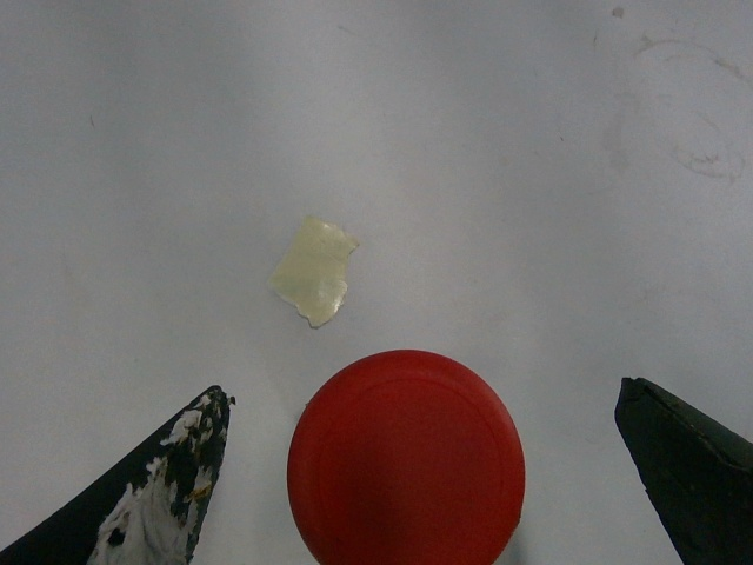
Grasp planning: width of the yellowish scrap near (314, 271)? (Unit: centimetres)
2.2

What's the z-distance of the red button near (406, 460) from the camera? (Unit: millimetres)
73

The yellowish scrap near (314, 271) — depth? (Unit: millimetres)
151

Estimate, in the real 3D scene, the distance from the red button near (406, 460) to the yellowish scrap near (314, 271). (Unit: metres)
0.089

